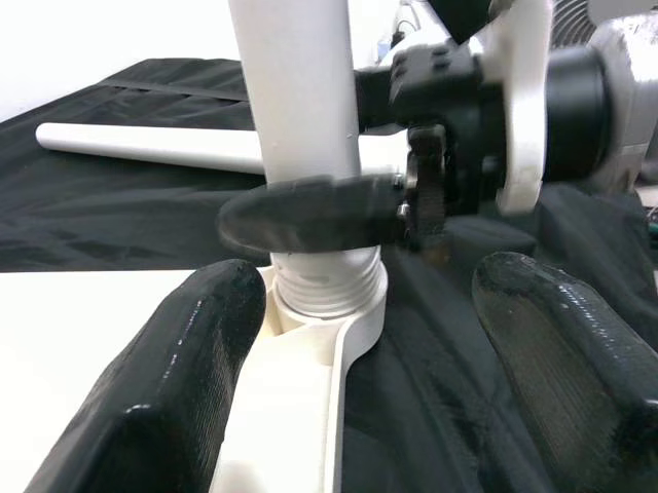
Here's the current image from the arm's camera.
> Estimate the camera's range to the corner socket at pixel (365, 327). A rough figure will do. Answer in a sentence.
The distance from the camera to the corner socket at pixel (365, 327) is 212 mm.
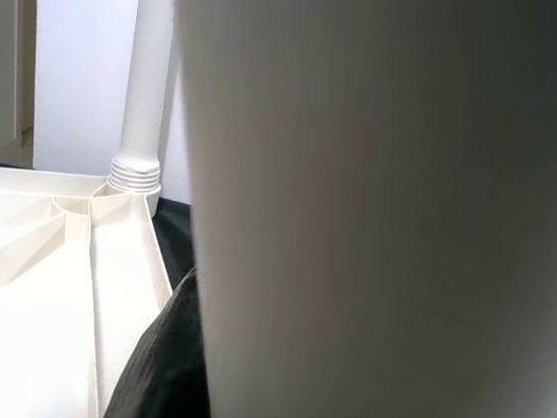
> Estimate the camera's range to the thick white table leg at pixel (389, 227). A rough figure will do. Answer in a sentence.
The distance from the camera to the thick white table leg at pixel (389, 227) is 52 mm.
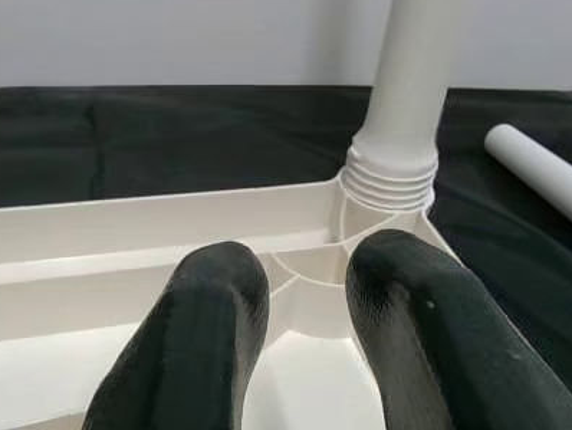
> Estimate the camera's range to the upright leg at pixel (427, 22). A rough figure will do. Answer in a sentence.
The distance from the camera to the upright leg at pixel (427, 22) is 276 mm.
